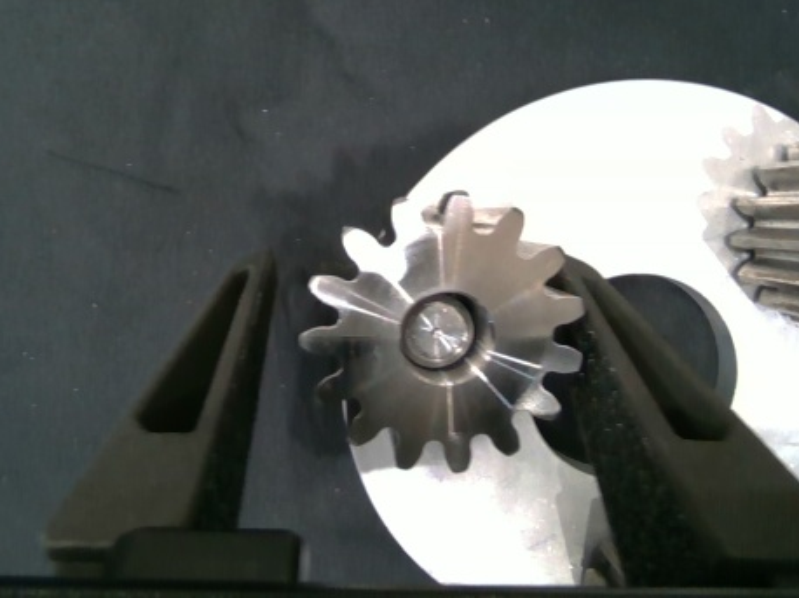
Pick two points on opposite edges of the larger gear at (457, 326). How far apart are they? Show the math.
Physical size: about 4.5 cm
Endpoints: (321, 385), (548, 287)
Size in pixels = sqrt((548 - 321)^2 + (385 - 287)^2) = 247 px
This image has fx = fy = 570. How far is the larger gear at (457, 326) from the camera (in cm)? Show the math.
Depth = focal length * physical size / size in pixels = 570 * 4.5 / 247 = 10.4 cm
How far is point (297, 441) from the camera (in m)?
0.141
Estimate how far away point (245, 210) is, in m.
0.134
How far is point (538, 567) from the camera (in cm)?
13.5
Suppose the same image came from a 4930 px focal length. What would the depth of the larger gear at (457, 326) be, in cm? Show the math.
Depth = focal length * physical size / size in pixels = 4930 * 4.5 / 247 = 89.8 cm
